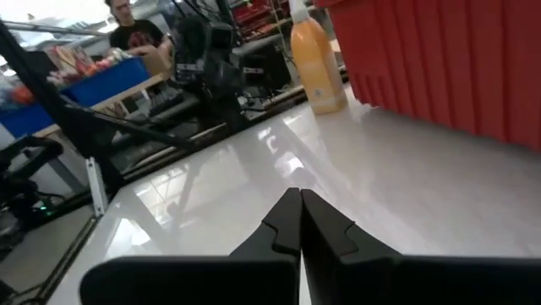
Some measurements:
How far apart are pixel (186, 206) and pixel (73, 127) in real space, point to point?
379 mm
How much distance separates the camera from pixel (129, 194)?
709 mm
In three-dimensional space, how far apart are pixel (129, 194) and pixel (260, 118)?
401 mm
Work out how far pixel (187, 17) is from pixel (215, 16).
57 mm
